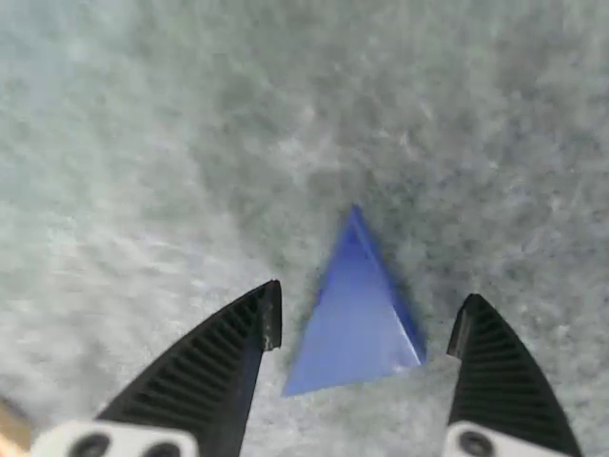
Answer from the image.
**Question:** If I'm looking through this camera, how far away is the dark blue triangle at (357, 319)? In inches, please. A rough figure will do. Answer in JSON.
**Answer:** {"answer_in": 5}

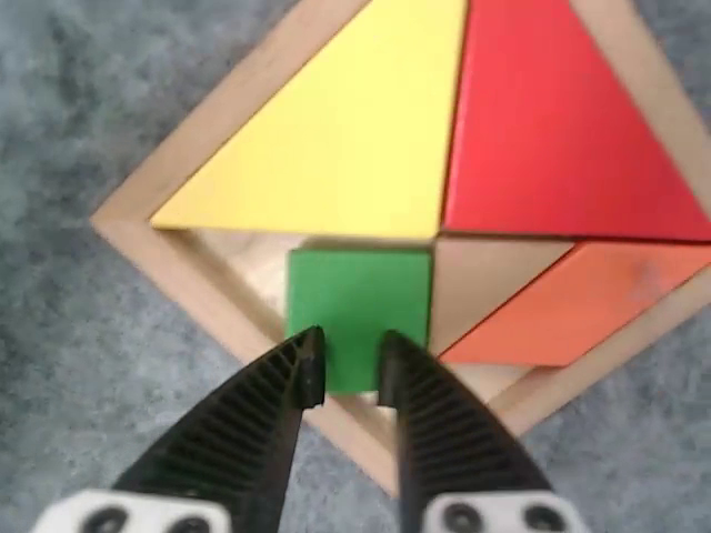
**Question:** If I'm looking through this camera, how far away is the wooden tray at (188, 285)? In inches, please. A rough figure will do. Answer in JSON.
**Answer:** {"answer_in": 5}

